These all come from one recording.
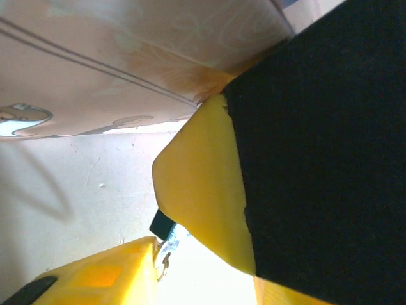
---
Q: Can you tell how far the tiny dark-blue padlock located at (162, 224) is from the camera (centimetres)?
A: 8.2
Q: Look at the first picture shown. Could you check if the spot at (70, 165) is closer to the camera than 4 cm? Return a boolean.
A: false
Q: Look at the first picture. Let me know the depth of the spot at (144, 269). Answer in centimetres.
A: 6.8
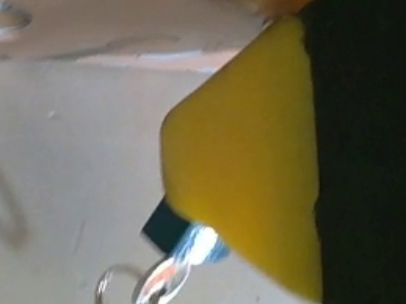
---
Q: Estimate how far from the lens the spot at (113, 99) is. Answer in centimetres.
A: 14.6
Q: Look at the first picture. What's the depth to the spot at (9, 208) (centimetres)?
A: 7.5
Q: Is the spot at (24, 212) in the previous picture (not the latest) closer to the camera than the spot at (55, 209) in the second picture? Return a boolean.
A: true
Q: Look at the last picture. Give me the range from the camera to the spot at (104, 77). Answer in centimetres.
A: 14.4
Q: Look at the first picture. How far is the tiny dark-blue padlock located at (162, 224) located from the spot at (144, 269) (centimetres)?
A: 1.7
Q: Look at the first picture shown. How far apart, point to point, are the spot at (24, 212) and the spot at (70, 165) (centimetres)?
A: 2.2
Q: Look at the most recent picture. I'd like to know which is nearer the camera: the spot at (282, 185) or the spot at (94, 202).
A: spot at (282, 185)
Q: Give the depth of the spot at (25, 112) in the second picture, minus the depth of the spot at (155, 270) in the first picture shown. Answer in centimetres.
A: 4.2
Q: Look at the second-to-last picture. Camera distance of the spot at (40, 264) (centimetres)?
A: 7.9
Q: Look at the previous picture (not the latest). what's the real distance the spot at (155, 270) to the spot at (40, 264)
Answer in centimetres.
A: 3.6
